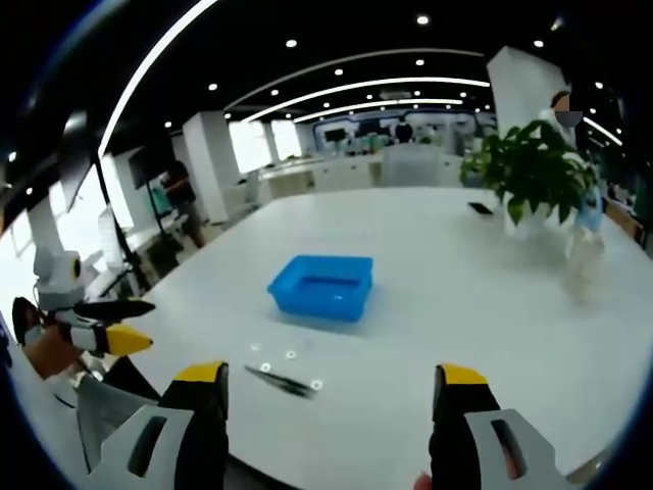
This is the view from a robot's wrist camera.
Looking at this photo, is the tweezers @ column 278, row 381 or the container @ column 321, row 287 farther from where the picture was taken? Answer: The container, it's more distant.
depth of point column 293, row 289
(Unit: feet) Answer: Around 1.4 feet.
Distance of point column 332, row 168 from camera < 4.5 feet? Answer: no
the depth at point column 191, row 123, in feet? Answer: It's about 9.1 feet away.
What distance separates point column 221, row 370 from the camera, in feet? Answer: 0.3 feet from the camera.
